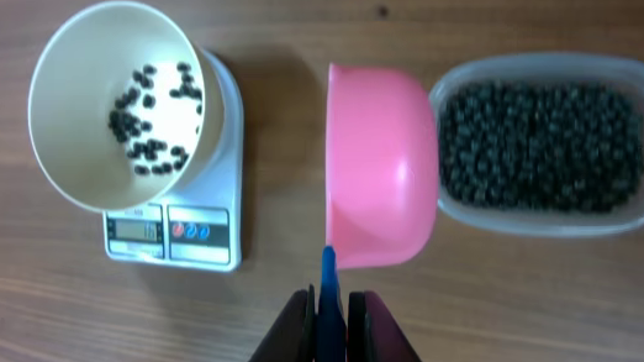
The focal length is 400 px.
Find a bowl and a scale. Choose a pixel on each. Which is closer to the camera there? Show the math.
Bowl: pixel (121, 36), depth ≈ 34.7 cm
Scale: pixel (178, 231), depth ≈ 39.2 cm
Comparison: 34.7 < 39.2
Closer to the camera: bowl
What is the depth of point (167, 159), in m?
0.372
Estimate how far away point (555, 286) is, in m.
0.331
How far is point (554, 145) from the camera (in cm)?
29.2
